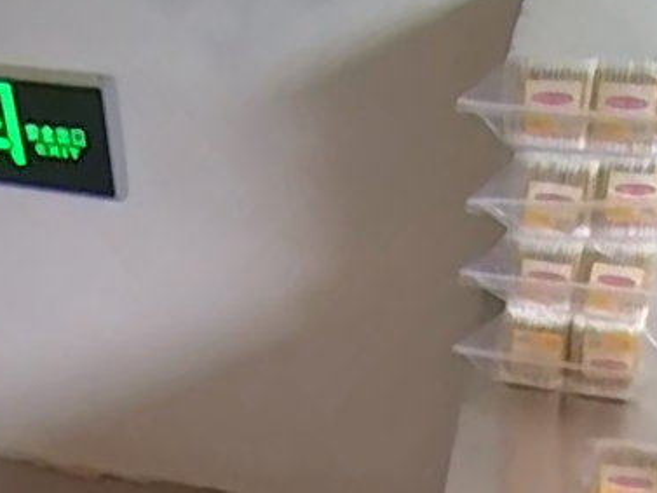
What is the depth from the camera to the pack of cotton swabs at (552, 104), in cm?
72.7
